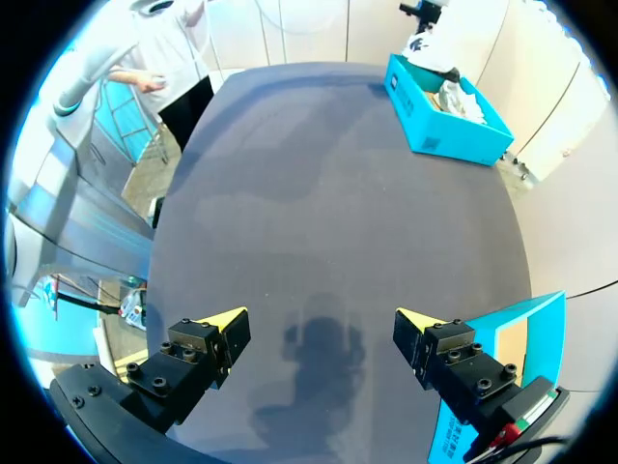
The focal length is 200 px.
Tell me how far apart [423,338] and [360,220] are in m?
0.318

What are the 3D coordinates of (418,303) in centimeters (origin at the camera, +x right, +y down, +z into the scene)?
(17.6, 11.9, 32.9)

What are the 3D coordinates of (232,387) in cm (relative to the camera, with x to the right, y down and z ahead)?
(-16.9, 27.9, 27.7)

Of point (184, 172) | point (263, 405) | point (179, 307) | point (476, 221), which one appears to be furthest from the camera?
point (184, 172)

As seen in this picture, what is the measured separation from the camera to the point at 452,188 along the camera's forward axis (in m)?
0.411

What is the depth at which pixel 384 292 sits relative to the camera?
13.31 inches

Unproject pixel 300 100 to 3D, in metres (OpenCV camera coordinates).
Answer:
(-0.067, -0.426, 0.523)

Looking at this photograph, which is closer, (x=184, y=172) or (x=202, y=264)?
(x=202, y=264)

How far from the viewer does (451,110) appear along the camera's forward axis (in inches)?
17.94

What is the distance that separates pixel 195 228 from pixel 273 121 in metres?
0.351

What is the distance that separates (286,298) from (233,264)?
12.1cm

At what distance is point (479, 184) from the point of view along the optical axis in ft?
1.374

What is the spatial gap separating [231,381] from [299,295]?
0.221 metres

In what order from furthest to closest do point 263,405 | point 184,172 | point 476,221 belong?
point 184,172
point 476,221
point 263,405

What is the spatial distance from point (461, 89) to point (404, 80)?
0.277 metres

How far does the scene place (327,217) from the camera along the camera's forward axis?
38.7 centimetres

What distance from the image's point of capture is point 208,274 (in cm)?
35.1

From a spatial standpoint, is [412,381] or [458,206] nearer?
[412,381]

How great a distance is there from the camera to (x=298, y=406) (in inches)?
10.58

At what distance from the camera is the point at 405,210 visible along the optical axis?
1.280 feet

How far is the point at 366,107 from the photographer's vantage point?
1.661 feet

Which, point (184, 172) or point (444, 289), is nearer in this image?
point (444, 289)

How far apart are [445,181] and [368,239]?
0.261m
